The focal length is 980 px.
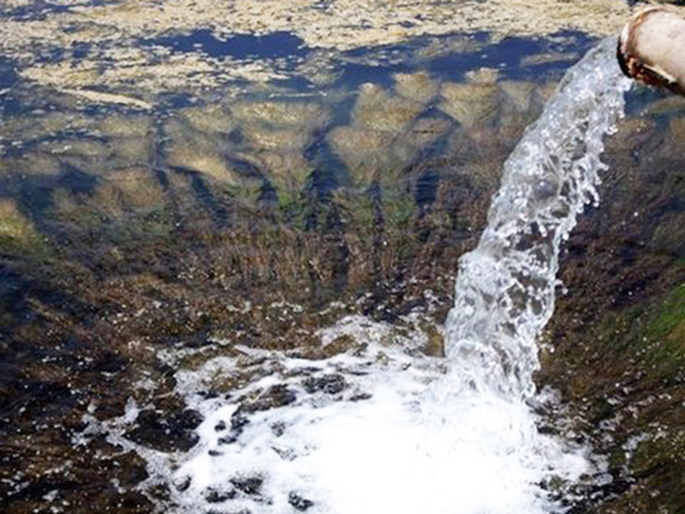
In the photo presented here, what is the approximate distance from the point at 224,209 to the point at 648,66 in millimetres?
3054

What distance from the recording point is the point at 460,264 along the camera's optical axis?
366cm

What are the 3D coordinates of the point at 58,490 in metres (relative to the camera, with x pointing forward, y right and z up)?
(2.81, -0.81, -0.66)

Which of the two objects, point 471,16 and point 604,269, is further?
point 471,16

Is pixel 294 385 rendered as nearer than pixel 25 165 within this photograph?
Yes

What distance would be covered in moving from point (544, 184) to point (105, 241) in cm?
180

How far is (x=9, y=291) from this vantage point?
3741mm

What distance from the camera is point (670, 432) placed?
9.19 feet

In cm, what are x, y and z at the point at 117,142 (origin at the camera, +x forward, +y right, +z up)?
(486, -111, 57)

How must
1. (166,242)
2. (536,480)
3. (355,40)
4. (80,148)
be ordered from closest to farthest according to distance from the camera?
(536,480)
(166,242)
(80,148)
(355,40)

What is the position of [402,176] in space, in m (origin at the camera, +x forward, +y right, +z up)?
(4.53, 0.28, 0.37)

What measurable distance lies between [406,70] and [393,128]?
0.69 m

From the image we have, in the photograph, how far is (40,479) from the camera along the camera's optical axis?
285 centimetres

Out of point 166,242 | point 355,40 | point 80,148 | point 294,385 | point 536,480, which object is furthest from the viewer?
point 355,40

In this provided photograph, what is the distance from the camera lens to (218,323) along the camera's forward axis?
11.9ft

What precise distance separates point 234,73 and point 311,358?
98.2 inches

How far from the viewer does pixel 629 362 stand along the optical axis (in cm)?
320

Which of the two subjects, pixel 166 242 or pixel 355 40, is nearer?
pixel 166 242

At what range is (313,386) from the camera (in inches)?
131

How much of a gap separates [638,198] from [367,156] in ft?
4.28

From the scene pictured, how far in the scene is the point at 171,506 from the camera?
109 inches

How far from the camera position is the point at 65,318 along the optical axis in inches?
142

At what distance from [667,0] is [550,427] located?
3773mm
